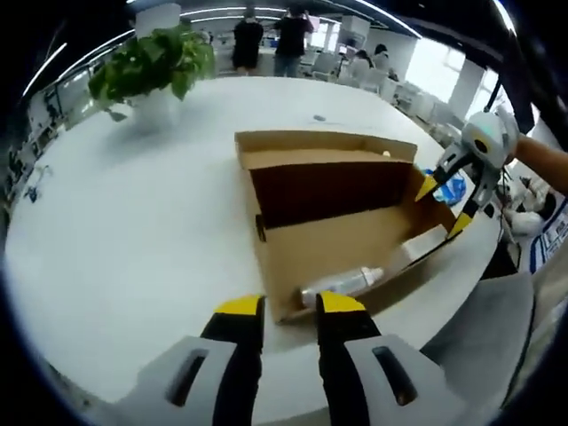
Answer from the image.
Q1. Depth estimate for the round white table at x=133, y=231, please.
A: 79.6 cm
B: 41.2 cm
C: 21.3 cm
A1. C

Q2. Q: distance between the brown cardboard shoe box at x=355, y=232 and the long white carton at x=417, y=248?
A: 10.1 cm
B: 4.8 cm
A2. A

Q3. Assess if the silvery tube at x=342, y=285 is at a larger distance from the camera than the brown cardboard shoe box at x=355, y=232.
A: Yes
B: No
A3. B

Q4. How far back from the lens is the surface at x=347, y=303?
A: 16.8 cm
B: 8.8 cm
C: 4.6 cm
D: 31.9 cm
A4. B

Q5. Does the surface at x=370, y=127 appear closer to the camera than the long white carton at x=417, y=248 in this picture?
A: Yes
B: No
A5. B

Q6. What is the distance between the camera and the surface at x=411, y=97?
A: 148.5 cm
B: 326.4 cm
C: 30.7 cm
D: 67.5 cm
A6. B

